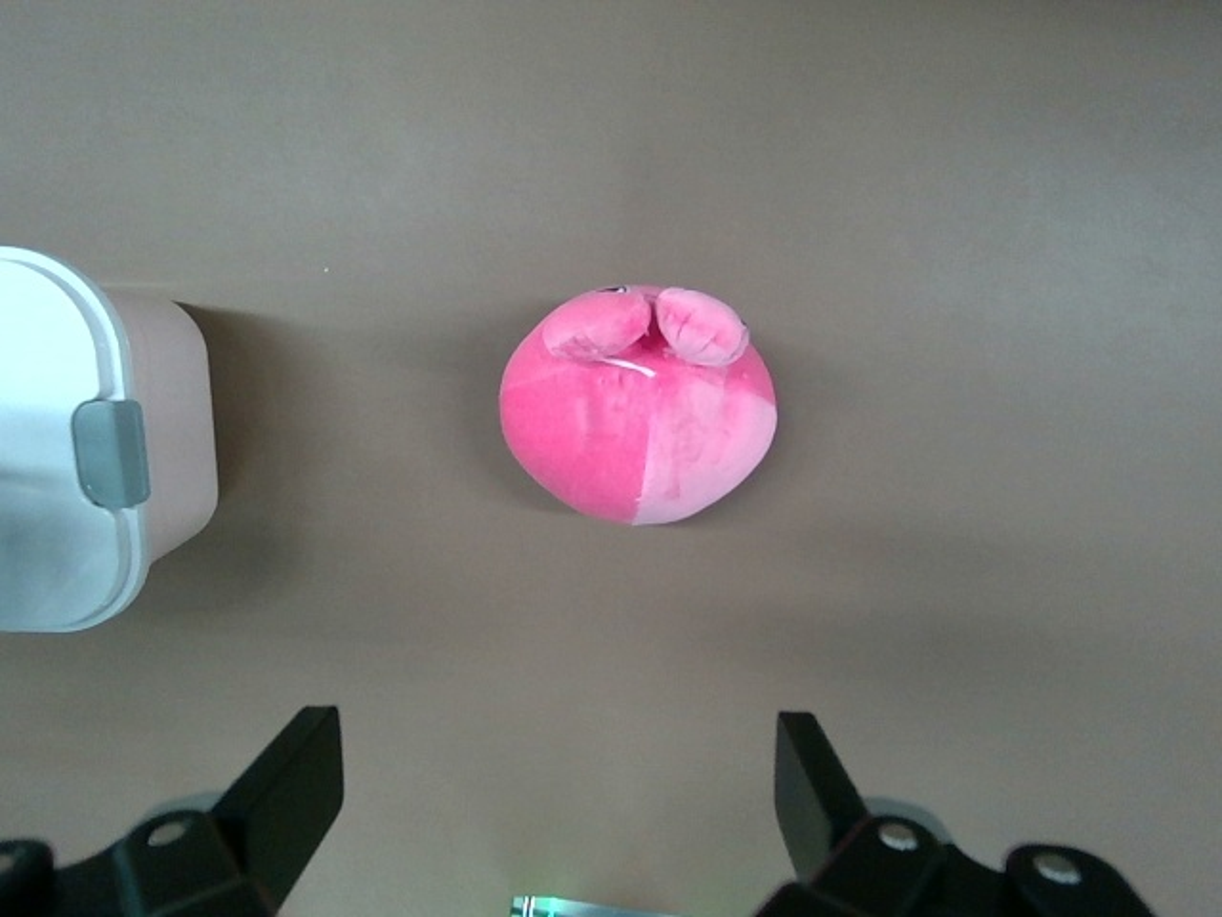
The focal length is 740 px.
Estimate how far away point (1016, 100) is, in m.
0.525
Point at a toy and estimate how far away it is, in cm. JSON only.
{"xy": [638, 400], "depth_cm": 44.1}
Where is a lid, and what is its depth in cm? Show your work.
Position in the image: (73, 463)
Endpoints: (74, 274), (74, 629)
Size in the image = 629 − 274 = 355 px
Real size ≈ 22.1 cm
Distance from the camera = focal length × real size ÷ size in the image = 740 × 22.1 ÷ 355 = 46.1 cm
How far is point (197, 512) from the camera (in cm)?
55.6
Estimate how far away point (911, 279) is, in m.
0.553
